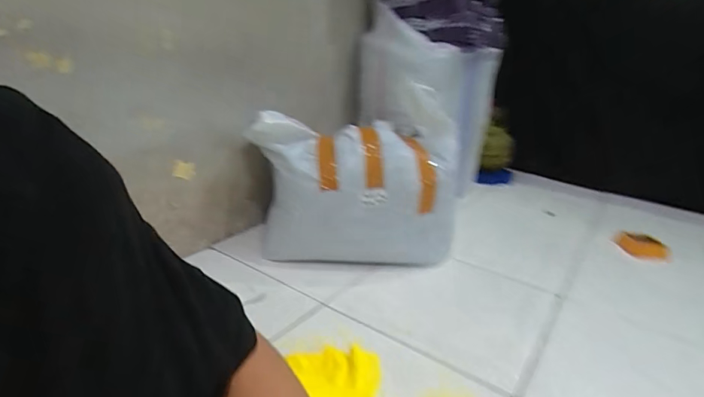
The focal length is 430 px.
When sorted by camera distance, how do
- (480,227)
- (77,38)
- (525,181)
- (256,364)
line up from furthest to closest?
(525,181) > (480,227) > (77,38) > (256,364)

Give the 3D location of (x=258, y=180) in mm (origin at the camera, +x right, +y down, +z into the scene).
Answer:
(-233, -45, 1070)

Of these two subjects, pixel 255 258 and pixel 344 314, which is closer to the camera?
pixel 344 314

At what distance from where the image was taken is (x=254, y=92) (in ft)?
4.198

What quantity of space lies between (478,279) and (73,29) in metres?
0.932

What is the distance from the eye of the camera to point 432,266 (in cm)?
108.1

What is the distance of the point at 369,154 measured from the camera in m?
0.983

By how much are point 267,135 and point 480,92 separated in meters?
0.915

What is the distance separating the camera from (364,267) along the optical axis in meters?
1.047

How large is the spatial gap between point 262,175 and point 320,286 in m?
0.314

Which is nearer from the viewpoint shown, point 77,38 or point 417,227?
point 77,38

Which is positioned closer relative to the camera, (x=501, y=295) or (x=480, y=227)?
(x=501, y=295)

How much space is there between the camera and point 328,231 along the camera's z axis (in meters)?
1.010

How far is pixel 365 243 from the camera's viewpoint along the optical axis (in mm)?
1024

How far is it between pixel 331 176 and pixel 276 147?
141 mm

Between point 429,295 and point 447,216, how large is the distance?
196 millimetres

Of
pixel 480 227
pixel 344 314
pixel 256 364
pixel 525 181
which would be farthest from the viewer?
pixel 525 181

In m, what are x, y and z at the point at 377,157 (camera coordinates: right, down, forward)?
(0.057, -0.094, 0.972)

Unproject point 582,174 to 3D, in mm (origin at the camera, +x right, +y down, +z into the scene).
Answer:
(1092, -115, 2030)

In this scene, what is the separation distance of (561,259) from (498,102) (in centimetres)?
95.1

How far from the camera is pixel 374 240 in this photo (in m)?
1.023

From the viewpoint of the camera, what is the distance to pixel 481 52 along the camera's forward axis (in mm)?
1387

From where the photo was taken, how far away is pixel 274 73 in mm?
1198
